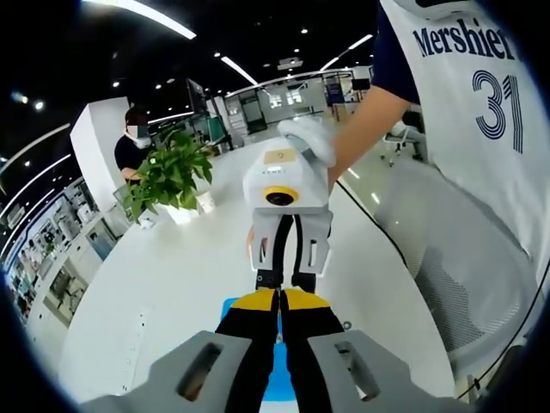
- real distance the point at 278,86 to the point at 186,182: 229.7 inches
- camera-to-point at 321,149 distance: 5.4 inches
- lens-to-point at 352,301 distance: 10.1 inches
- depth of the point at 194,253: 18.8 inches
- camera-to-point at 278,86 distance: 194.2 inches
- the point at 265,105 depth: 207.1 inches
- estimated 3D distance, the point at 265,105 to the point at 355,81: 115.7 inches
